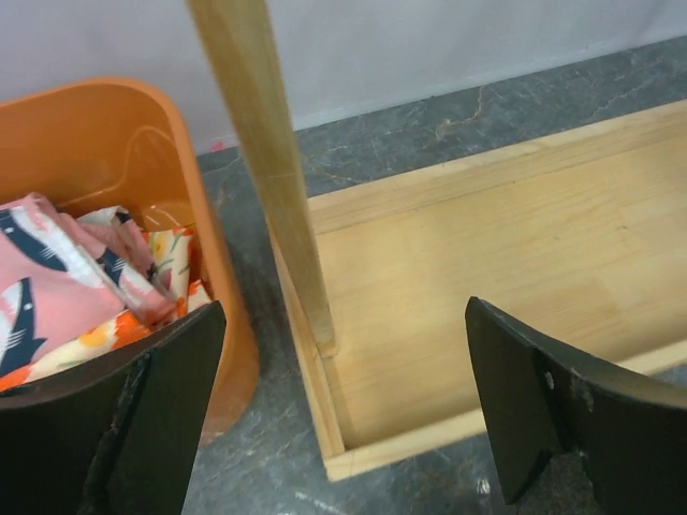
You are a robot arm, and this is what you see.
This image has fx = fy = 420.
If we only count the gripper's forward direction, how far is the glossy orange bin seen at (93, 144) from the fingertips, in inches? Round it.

9

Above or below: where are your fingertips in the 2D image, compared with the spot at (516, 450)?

above

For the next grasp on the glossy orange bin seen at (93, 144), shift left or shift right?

left

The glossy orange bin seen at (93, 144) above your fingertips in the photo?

yes

